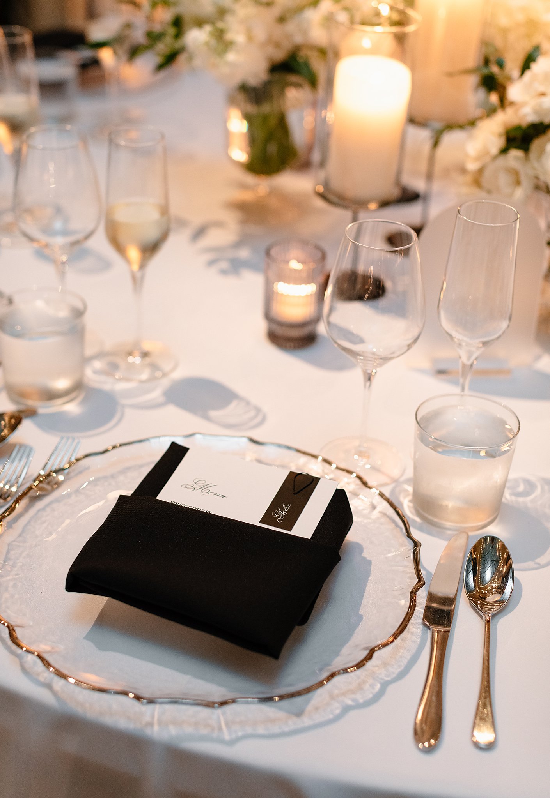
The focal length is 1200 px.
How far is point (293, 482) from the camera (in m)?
0.873
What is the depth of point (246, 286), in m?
1.293
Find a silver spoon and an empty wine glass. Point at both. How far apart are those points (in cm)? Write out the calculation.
Silver spoon: pixel (487, 603), depth ≈ 84.1 cm
Empty wine glass: pixel (373, 324), depth ≈ 92.2 cm
Difference across the image ≈ 21.3 cm
Depth difference = 92.2 - 84.1 = 8.1 cm
Total distance = √(difference across the image² + depth difference²) = √(21.3² + 8.1²) = 22.8 cm
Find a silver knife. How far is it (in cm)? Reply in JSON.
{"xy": [440, 638], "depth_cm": 80.3}
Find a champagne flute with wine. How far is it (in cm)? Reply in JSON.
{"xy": [137, 236], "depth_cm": 109.3}
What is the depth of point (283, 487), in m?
0.871
